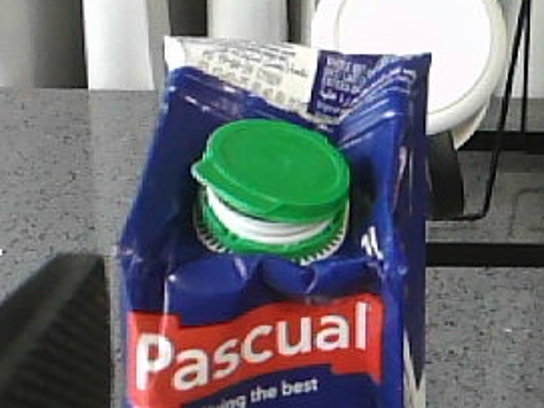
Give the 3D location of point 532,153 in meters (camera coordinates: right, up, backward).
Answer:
(0.159, 0.029, -0.592)

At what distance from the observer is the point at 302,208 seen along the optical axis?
188mm

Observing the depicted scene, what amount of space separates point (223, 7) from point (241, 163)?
0.474 m

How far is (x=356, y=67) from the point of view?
233mm

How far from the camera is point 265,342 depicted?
19.8 cm

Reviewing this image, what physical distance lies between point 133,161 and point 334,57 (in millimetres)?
378

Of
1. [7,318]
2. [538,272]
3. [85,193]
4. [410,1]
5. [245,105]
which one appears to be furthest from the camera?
[85,193]

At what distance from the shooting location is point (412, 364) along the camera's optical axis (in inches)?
8.01

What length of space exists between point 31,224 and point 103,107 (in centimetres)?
14.2

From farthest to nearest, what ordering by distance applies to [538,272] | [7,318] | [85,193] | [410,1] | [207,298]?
[85,193] > [538,272] > [410,1] > [207,298] > [7,318]

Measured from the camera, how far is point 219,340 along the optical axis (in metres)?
0.192

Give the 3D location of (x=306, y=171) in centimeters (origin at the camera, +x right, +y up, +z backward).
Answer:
(0.7, 0.6, -19.7)

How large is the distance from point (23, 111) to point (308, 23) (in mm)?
193

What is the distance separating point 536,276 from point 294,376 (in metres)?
0.318

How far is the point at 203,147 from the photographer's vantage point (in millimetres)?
209

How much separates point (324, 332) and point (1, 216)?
38.3cm

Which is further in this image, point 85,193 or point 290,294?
point 85,193

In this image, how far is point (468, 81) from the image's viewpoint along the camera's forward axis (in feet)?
1.334

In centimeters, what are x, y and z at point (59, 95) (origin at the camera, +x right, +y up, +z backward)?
(-14.2, 7.4, -67.9)

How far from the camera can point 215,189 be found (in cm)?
18.6

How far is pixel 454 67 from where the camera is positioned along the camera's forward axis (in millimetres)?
408

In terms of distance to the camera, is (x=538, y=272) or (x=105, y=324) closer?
(x=105, y=324)
